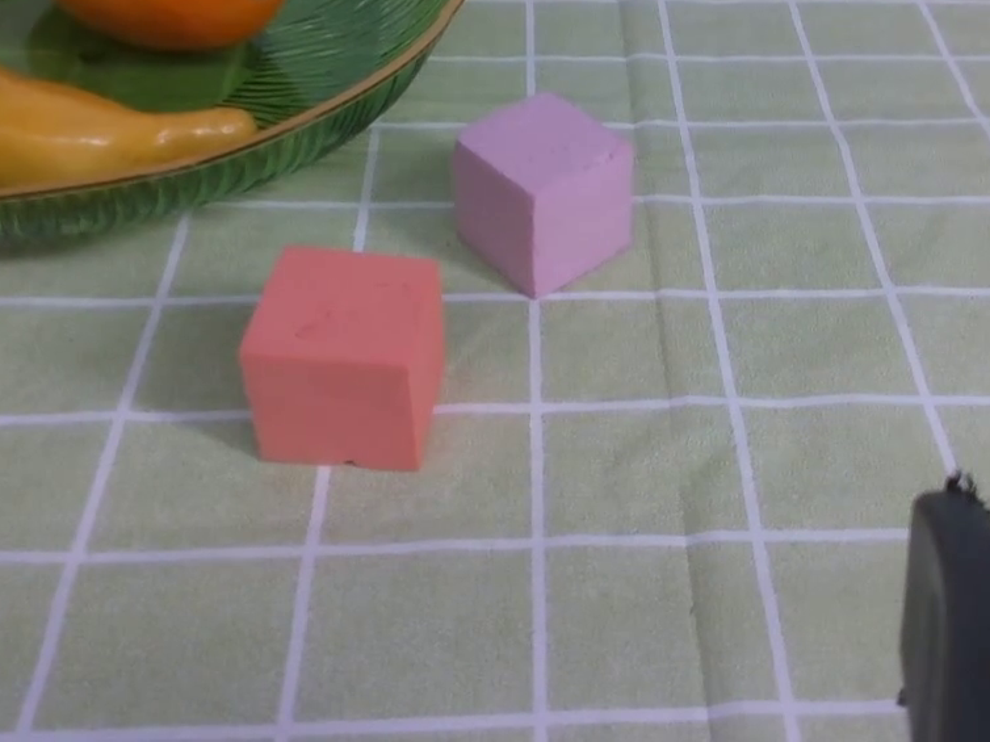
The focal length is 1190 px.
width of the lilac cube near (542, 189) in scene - 5.5 cm.
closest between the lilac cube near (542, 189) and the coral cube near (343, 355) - The coral cube.
